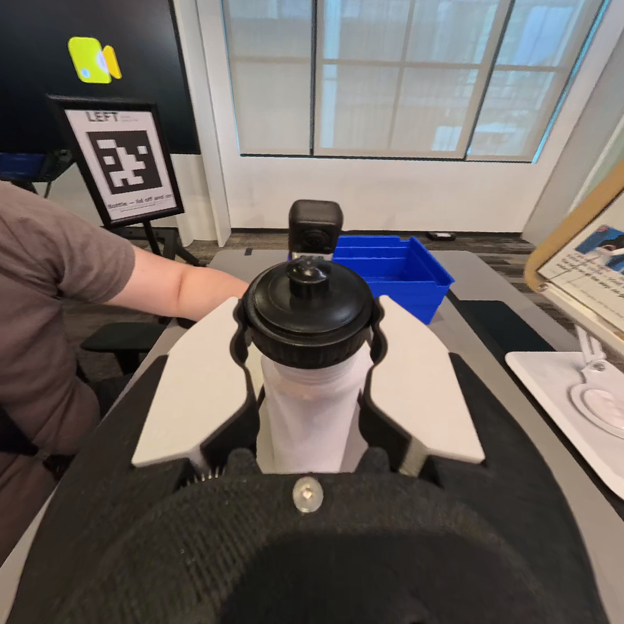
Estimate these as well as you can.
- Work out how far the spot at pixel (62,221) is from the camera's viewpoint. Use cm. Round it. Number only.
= 34
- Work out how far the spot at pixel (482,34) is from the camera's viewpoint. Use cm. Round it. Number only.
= 216
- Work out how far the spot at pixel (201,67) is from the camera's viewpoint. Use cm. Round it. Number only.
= 208
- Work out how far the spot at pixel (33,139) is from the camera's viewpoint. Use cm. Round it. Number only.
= 117
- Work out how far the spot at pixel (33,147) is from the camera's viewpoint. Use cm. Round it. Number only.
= 119
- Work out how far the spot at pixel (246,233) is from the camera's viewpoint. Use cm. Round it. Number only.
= 296
